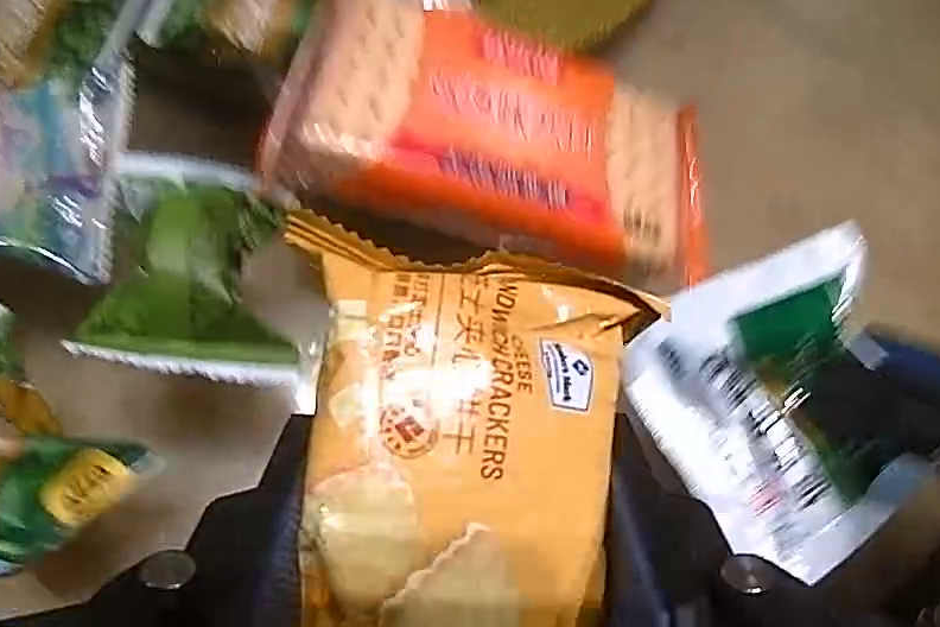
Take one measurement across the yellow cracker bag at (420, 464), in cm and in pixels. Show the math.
Actual span: about 4.3 cm
Endpoints: (308, 456), (611, 480)
Span in pixels = sqrt((611 - 308)^2 + (480 - 456)^2) = 304 px
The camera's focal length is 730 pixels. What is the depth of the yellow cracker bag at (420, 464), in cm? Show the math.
Depth = focal length * actual span / span in pixels = 730 * 4.3 / 304 = 10.3 cm
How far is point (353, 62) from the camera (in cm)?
17.4
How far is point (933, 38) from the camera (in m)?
0.358
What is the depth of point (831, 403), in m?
0.152
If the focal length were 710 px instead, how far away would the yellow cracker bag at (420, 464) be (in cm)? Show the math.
Depth = focal length * actual span / span in pixels = 710 * 4.3 / 304 = 10.0 cm
